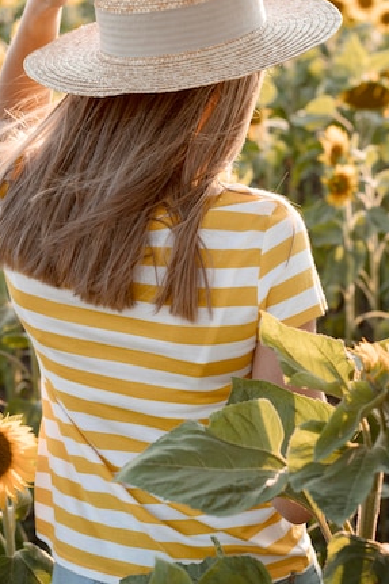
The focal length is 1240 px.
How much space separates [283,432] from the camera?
0.94m

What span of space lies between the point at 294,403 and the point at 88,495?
0.46 meters

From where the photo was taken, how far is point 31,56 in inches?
61.9

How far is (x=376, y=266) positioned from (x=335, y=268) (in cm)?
12

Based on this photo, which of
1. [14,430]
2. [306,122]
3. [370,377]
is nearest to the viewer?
[370,377]

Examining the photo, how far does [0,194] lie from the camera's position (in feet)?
4.67

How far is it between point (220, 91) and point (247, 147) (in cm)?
215

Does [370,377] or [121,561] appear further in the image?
[121,561]

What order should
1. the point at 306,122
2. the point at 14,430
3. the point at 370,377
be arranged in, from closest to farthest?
the point at 370,377 < the point at 14,430 < the point at 306,122

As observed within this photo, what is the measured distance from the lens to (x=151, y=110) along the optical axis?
131 centimetres

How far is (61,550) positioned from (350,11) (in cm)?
383

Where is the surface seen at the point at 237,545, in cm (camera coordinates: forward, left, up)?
(131, -5, -27)

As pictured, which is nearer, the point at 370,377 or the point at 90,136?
the point at 370,377

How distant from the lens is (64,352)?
4.43ft

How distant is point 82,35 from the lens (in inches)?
62.9

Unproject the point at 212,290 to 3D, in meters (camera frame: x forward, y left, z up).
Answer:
(1.24, -0.02, 0.00)

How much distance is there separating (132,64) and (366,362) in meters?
0.57

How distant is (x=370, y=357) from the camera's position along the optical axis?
0.88m

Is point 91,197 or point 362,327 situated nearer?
point 91,197

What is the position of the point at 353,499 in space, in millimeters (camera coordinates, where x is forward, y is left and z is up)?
(811, -104, -135)

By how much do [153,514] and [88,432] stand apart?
0.39 ft

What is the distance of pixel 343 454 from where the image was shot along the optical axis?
872mm

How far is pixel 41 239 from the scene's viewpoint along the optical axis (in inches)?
52.0
